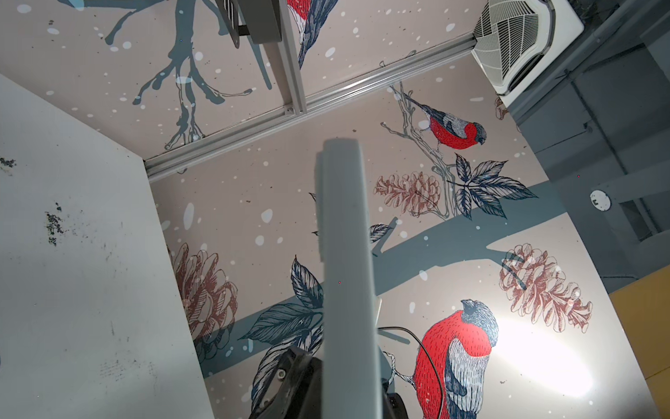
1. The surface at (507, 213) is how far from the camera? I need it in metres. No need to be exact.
roughly 0.75 metres
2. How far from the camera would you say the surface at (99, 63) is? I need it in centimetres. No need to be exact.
roughly 51 centimetres
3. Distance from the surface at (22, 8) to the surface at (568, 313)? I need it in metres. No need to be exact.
roughly 1.12 metres
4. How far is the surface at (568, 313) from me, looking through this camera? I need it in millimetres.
roughly 702 millimetres
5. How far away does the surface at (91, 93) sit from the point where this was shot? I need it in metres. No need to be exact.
roughly 0.56 metres
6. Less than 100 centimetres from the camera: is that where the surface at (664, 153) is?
no
